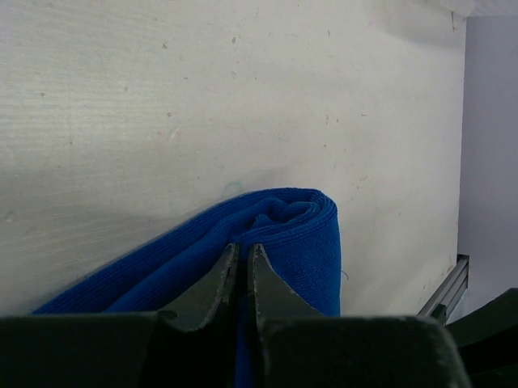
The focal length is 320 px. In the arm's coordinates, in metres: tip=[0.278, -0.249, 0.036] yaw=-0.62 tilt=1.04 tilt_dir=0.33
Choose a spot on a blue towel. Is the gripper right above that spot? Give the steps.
Blue towel: pixel (294, 221)
Going straight down, the gripper lands at: (228, 244)
Offset right in the image ≈ 0.027 m
Offset up in the image ≈ 0.011 m
Image right, in the arm's axes = (cos(yaw), sin(yaw)) = (cos(-0.62), sin(-0.62)) = (0.814, -0.581)
Image up, in the arm's axes = (-sin(yaw), cos(yaw)) = (0.581, 0.814)
Move = offset right · image right + offset up · image up = 0.027 · (0.814, -0.581) + 0.011 · (0.581, 0.814) = (0.028, -0.007) m
Goal = tip + move = (0.278, -0.249) + (0.028, -0.007) = (0.306, -0.256) m
Distance to move = √(0.028² + (-0.007)²) = 0.029 m
Lined up (within 0.02 m)? 0.029 ≥ 0.02, so no
